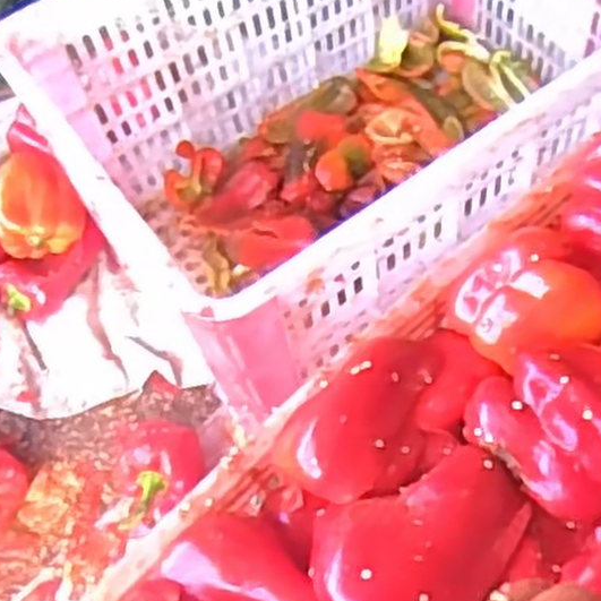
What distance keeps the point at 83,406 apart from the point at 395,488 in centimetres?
46.9

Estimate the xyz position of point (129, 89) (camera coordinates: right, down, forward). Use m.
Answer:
(-0.162, -0.201, 0.865)

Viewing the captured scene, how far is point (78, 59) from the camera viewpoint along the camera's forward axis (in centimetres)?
80.8

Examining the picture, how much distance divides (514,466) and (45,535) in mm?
511

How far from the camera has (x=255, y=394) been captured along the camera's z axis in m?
0.73

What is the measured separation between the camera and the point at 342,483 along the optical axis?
512mm

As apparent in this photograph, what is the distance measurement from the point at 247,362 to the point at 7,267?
13.75 inches

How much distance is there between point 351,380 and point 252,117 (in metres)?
0.54

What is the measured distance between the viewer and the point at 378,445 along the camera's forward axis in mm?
517

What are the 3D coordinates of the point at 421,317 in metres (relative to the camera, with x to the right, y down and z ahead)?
(0.081, 0.011, 0.593)

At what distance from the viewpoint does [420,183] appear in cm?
65.0

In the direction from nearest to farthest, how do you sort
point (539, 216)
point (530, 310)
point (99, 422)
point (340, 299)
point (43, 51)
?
point (530, 310), point (539, 216), point (340, 299), point (43, 51), point (99, 422)

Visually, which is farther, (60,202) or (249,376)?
(60,202)

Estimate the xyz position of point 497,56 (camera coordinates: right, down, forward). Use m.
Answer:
(0.223, -0.278, 0.988)

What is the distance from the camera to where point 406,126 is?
0.92 metres

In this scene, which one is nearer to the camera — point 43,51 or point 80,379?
point 43,51

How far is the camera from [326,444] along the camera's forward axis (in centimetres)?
51.3

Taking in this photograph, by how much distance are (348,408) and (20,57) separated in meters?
0.44

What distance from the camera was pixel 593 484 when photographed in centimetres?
47.8

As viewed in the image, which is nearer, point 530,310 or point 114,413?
point 530,310

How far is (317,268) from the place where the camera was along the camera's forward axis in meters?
0.62

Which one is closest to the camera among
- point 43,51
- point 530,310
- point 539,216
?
point 530,310

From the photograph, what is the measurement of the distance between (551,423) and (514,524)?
59 millimetres
